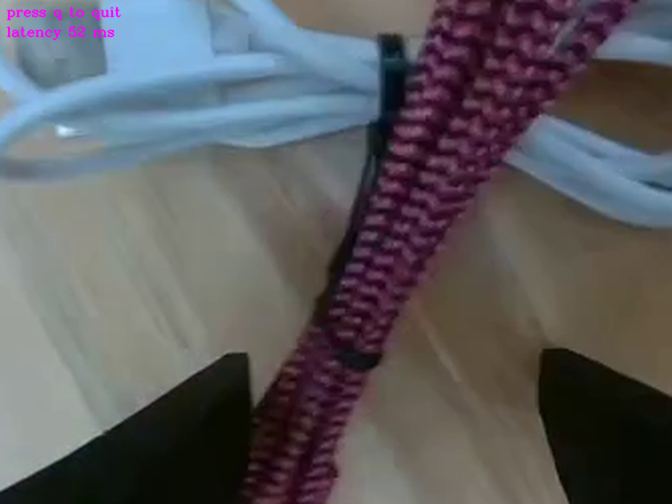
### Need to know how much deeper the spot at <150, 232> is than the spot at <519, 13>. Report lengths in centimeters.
by 4.1 centimeters

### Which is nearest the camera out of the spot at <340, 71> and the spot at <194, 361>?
I'd say the spot at <340, 71>.

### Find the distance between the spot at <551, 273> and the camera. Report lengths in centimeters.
It's 11.1 centimeters away.

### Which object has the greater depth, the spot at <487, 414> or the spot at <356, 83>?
That's the spot at <487, 414>.

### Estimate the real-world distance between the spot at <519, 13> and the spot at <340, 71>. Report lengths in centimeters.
Around 2.5 centimeters.

